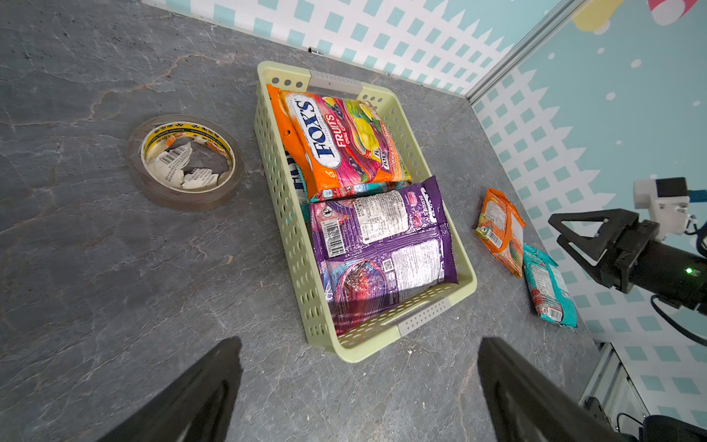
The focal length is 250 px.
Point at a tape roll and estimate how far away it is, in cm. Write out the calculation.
Position in the image: (158, 127)
Edge pixels: (178, 209), (191, 115)
Apparent span = sqrt((191 - 178)**2 + (209 - 115)**2) = 95 px
Actual span ~ 9.9 cm
Distance = focal length * actual span / apparent span = 250 * 9.9 / 95 = 26.1 cm
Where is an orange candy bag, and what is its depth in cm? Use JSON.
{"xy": [499, 231], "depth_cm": 50.4}
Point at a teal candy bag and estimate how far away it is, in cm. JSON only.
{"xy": [553, 302], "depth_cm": 49.2}
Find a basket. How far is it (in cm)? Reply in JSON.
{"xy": [381, 330], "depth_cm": 22.4}
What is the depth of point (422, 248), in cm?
28.6
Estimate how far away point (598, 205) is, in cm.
60.5
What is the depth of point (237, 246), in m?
0.263
